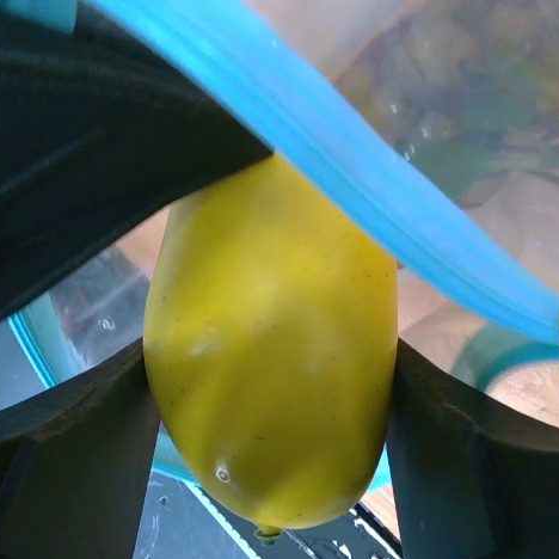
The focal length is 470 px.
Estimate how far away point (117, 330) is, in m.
0.454
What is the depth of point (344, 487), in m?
0.110
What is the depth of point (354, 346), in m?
0.105
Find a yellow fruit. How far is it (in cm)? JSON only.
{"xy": [269, 331], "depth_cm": 10.0}
